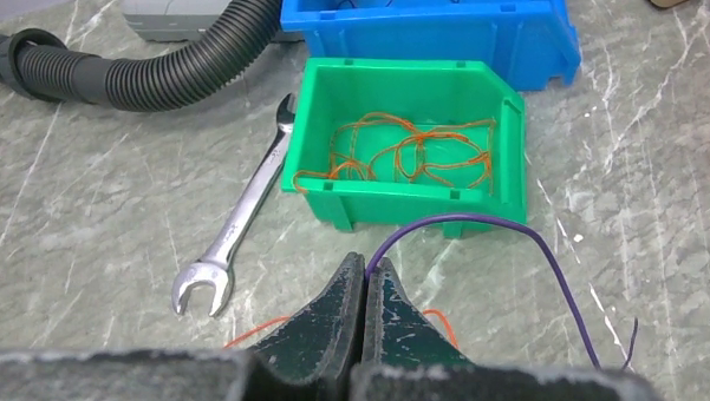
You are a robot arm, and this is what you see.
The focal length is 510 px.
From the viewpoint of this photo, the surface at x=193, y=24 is 20.3 in away.
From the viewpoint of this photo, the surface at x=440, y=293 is 15.7 in away.
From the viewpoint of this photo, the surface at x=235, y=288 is 16.7 in away.
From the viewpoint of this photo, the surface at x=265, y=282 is 16.6 in away.
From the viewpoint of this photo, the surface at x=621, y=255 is 15.3 in away.
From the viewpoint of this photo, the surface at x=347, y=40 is 15.9 in away.
